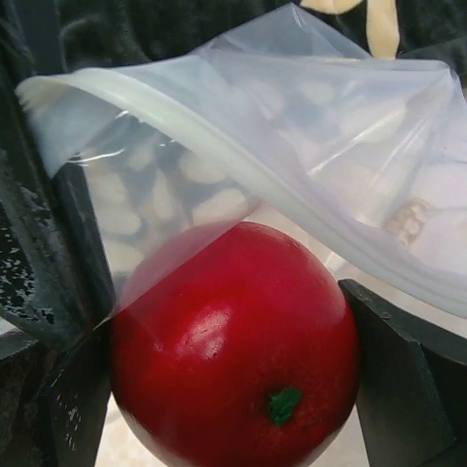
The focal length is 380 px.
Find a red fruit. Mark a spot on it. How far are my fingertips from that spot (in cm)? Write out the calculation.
Where the fingertips would meet: at (235, 288), depth ≈ 14.9 cm
Red fruit: at (235, 354), depth ≈ 9.3 cm
Ahead = object depth - fingertip depth = 9.3 - 14.9 = -5.6 cm
Right of the fingertips ≈ 0.1 cm
Down from the fingertips ≈ 0.8 cm
Straight-line distance = √(ahead² + right² + down²) = √((-5.6)² + 0.1² + 0.8²) = 5.7 cm
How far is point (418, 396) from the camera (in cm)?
8.6
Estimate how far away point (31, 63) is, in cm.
6.3
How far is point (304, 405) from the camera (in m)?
0.097
